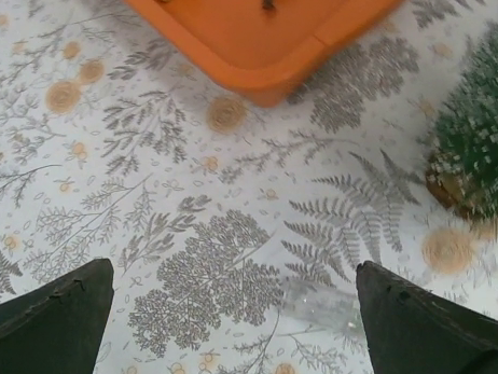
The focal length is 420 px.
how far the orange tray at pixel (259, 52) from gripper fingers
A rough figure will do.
Close to 0.32m.
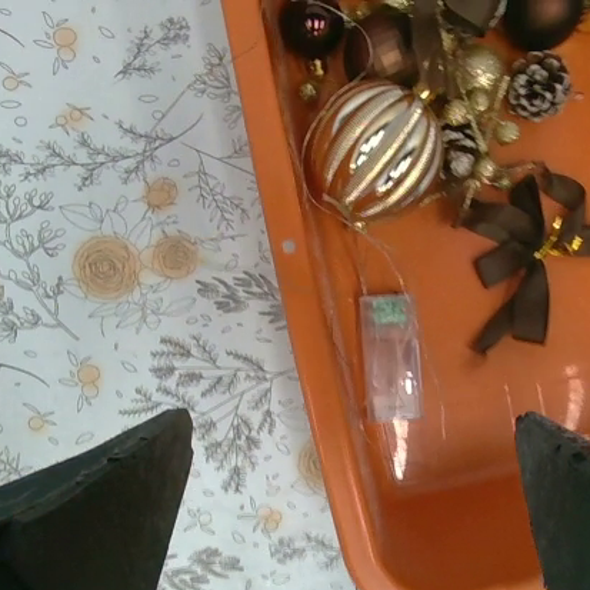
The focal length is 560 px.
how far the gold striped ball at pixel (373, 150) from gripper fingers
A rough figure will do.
Close to 0.17m.
